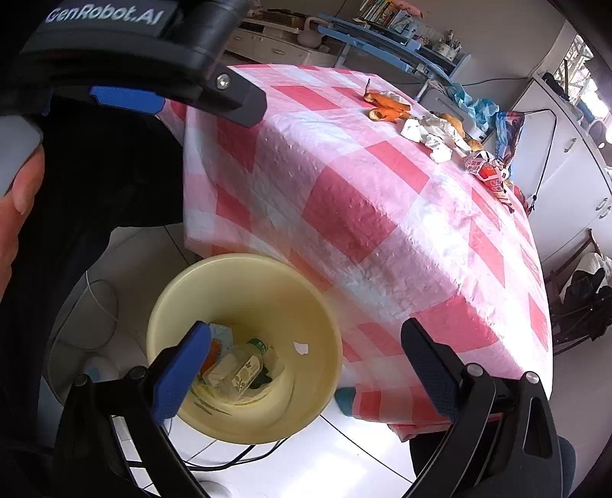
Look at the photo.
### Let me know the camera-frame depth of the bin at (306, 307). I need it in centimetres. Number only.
30.5

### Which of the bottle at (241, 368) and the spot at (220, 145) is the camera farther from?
bottle at (241, 368)

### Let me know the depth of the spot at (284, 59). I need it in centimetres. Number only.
122.5

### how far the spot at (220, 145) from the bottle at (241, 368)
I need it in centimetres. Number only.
33.0

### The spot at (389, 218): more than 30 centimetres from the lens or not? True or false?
False

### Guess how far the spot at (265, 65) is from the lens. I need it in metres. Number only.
0.220

